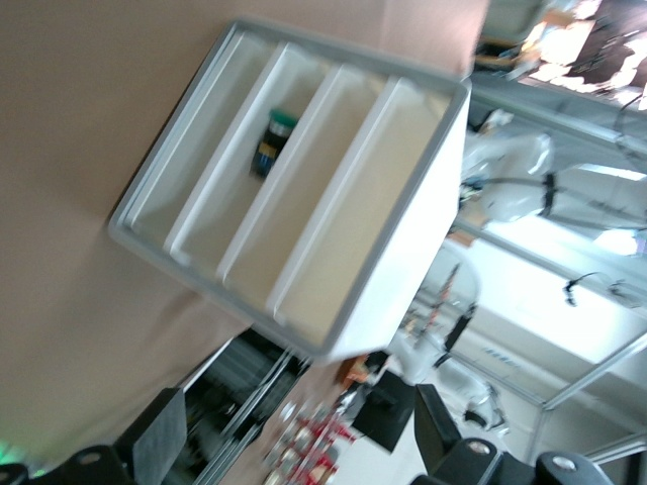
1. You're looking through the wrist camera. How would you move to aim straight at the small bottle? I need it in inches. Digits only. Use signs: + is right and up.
-2.1, +6.2
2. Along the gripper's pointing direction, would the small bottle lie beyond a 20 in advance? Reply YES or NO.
NO
